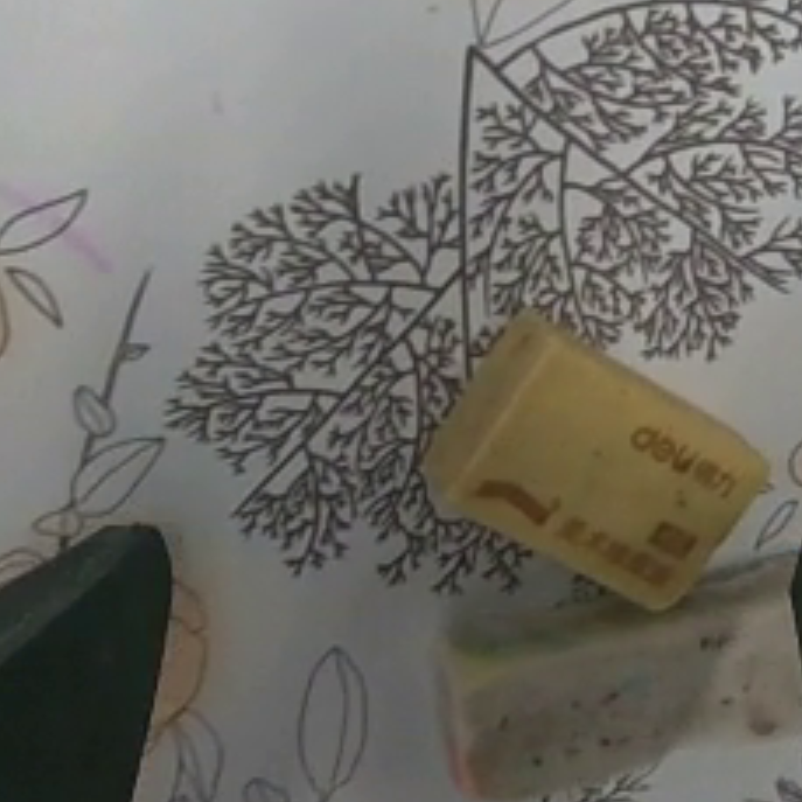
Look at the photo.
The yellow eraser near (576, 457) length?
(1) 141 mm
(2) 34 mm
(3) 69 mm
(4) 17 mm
(2)
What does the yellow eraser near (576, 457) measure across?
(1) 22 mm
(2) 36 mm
(1)
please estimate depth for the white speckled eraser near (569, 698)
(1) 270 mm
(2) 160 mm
(2)
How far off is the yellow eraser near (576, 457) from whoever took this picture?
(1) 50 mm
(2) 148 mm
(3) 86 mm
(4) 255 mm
(2)
